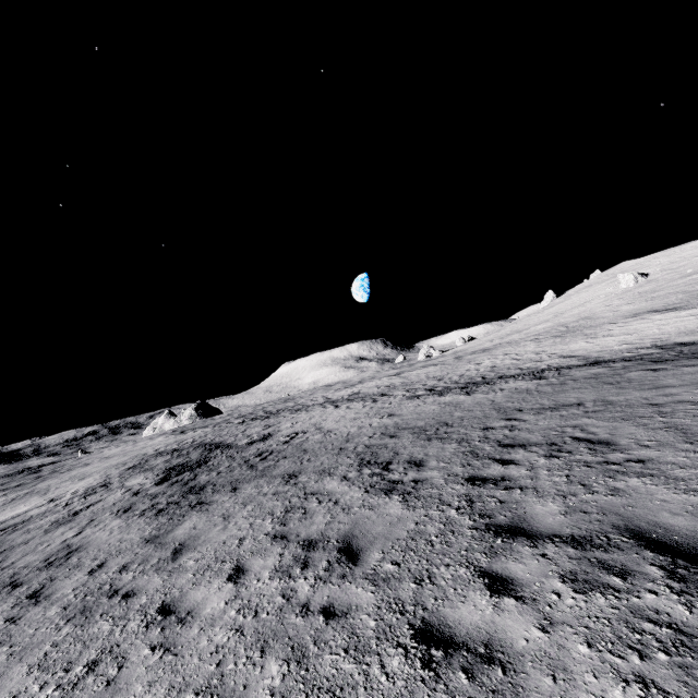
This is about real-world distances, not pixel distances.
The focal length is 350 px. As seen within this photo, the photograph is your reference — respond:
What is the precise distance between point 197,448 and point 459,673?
26.2 m

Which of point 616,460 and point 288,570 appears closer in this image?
point 288,570

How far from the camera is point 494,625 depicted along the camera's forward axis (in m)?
3.46

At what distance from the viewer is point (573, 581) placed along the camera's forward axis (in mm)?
3775

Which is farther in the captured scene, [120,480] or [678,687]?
[120,480]

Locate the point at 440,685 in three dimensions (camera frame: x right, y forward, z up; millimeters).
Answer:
(780, 2990, -2883)

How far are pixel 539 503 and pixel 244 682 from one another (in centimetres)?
469

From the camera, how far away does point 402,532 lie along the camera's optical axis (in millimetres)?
5762

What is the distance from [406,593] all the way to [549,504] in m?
2.80

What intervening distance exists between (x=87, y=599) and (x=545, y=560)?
298 inches

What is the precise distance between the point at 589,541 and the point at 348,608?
3111 millimetres

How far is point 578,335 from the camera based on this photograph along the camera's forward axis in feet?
106

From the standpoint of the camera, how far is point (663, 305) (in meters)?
31.6

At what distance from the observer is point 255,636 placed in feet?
13.7

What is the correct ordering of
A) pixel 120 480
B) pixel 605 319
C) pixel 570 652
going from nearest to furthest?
pixel 570 652
pixel 120 480
pixel 605 319

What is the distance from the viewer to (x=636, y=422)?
8.16 m

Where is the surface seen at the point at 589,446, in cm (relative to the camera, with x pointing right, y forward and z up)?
(512, 743, -208)

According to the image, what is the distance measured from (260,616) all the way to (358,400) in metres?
27.5

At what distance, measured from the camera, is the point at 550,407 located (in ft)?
38.2

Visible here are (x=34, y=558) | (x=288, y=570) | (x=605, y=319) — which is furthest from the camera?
(x=605, y=319)

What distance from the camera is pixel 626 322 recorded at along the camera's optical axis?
99.8 ft

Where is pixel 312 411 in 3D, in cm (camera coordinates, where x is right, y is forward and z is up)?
(-343, 3272, -588)

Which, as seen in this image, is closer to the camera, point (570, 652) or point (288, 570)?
point (570, 652)
